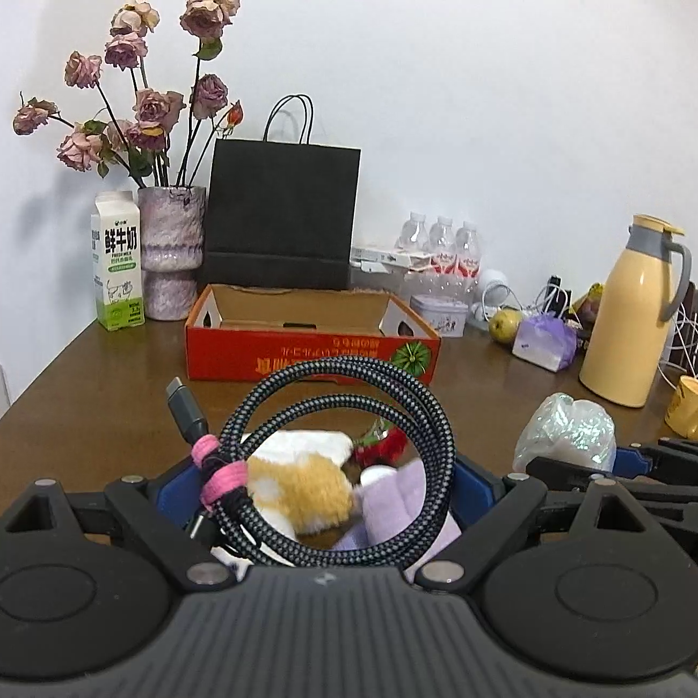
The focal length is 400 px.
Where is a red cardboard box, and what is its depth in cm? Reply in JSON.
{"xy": [240, 333], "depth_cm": 47.0}
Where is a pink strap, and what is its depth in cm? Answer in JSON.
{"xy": [231, 475], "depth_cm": 12.2}
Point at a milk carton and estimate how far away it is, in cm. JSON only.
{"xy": [115, 222], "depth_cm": 56.0}
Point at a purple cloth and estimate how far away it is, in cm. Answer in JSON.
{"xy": [392, 502], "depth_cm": 24.4}
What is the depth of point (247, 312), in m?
0.693
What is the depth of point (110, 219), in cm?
55.2
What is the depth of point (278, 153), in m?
0.611
